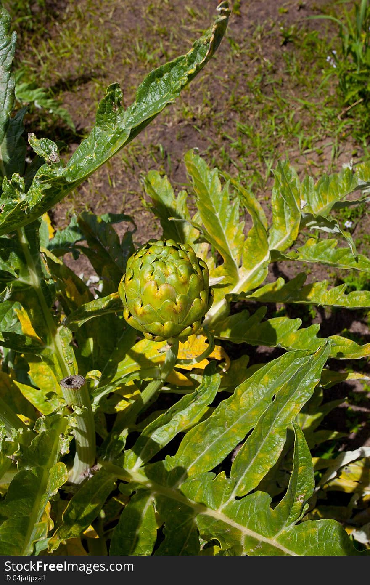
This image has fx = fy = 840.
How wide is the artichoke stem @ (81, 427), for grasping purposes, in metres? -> That'd be about 0.021 metres.
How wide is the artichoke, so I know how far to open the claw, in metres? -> Somewhere near 0.092 metres.
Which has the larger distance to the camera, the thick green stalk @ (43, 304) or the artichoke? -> Farther: the thick green stalk
